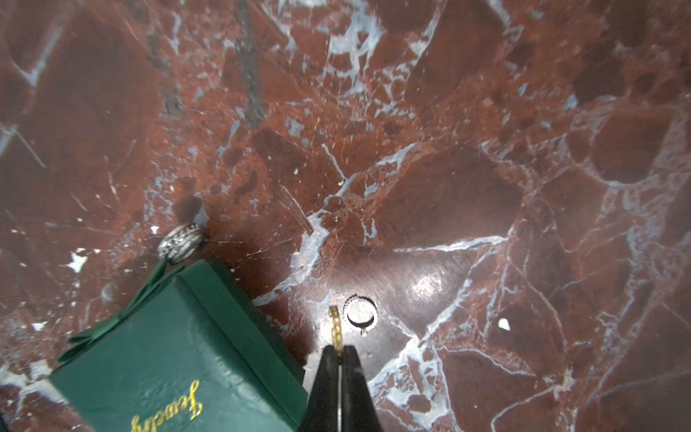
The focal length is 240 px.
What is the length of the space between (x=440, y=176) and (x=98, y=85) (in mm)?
179

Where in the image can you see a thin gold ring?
(337, 331)

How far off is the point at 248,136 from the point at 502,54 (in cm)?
12.8

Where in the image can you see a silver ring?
[181, 241]

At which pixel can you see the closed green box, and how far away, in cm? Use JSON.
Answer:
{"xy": [179, 355], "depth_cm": 10.2}

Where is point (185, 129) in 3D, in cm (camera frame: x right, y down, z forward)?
(-7.7, -4.2, 12.5)

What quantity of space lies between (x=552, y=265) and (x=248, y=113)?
175mm

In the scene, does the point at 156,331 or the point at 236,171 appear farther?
the point at 236,171

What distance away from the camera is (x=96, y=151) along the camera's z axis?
129 millimetres

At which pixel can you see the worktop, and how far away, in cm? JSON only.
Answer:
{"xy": [448, 149], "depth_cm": 12.2}

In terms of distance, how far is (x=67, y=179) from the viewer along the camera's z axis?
13.2 cm

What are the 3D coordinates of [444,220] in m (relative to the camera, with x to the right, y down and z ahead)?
(0.057, 0.002, 0.128)

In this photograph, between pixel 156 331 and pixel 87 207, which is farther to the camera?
pixel 87 207

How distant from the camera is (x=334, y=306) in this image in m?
0.138

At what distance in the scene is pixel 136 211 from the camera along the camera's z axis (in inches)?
5.25

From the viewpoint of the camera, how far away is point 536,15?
11.1 centimetres

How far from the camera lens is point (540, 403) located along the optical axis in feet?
0.469

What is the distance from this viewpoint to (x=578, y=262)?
128 millimetres

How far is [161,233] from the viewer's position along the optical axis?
0.135 m

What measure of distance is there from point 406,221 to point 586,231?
0.093 metres

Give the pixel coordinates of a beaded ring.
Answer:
[359, 322]

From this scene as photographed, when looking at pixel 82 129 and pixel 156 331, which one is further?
pixel 82 129
